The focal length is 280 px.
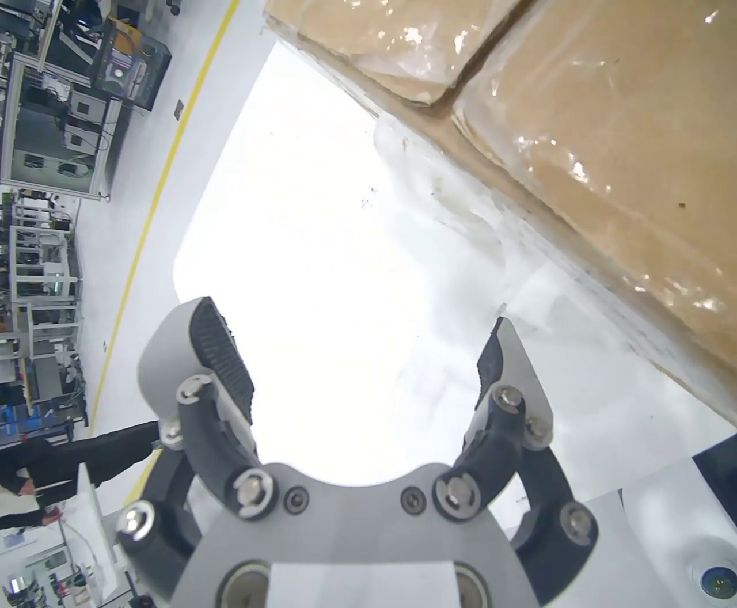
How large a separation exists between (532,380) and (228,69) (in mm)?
2113

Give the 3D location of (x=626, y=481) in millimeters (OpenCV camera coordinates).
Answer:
(188, 122, 175)

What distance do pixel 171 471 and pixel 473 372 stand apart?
219 millimetres

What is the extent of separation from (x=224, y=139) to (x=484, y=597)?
1.96 m

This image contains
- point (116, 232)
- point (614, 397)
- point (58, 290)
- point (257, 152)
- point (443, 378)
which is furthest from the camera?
point (58, 290)

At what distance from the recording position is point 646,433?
0.17 meters

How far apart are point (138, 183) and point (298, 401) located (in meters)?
2.89

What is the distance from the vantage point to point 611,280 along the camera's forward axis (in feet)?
0.21

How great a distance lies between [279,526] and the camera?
5.4 cm

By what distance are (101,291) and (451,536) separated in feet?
13.66

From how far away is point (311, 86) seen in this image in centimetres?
31.6

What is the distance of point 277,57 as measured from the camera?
347mm

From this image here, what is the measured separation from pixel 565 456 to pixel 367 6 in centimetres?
28.6

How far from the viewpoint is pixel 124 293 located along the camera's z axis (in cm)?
254.7

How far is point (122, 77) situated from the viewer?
1875 mm

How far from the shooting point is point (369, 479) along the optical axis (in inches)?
11.71

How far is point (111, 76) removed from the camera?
1.84 meters

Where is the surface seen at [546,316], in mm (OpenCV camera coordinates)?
(141, 7, 201)

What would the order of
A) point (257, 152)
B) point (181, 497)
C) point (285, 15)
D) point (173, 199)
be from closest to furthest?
point (181, 497), point (285, 15), point (257, 152), point (173, 199)

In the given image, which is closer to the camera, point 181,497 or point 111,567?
point 181,497

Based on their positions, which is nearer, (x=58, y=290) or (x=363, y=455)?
(x=363, y=455)

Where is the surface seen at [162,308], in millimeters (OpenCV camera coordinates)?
(-1506, 10, 2072)

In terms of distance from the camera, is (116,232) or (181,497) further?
(116,232)
